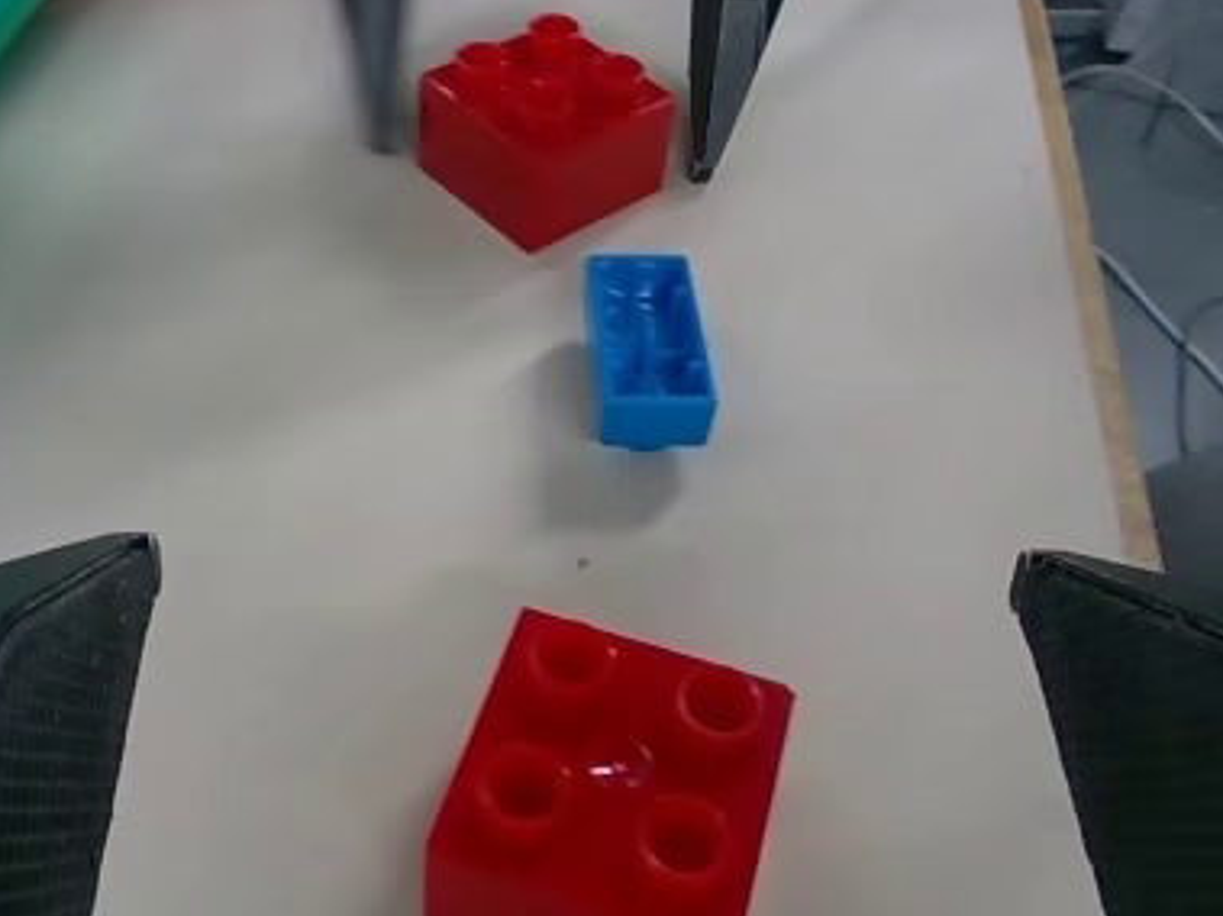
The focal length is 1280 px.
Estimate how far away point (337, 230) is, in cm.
21.6
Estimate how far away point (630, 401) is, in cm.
17.4
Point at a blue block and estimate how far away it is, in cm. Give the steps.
Pixel: (653, 382)
Edges: (590, 356), (706, 344)
Apparent size = √((706 - 590)² + (356 - 344)²) = 117 px
Real size ≈ 1.6 cm
Depth = focal length × real size / apparent size = 1280 × 1.6 / 117 = 17.5 cm
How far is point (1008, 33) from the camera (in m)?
0.257
